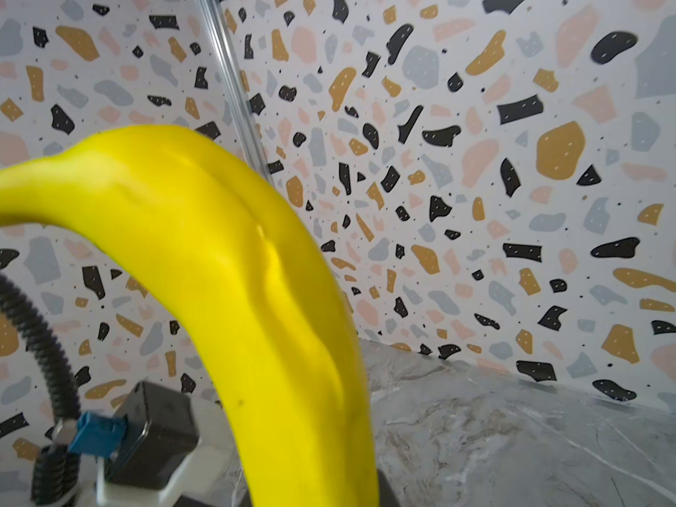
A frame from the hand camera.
Q: Between the spot at <143, 323> and the spot at <585, 247>, which is at greater depth?
A: spot at <143, 323>
Q: What distance is the spot at <358, 98> from the camera at in cm?
A: 64.5
Q: How far does the spot at <272, 215> lie from the point of view of this shot in cm?
A: 7.1
Q: Answer this for the image: the spot at <57, 318> closer to the camera than the spot at <216, 352>? Yes or no?
A: no
Q: In this picture, how far from the camera is the spot at <50, 493> in cm?
A: 13.3
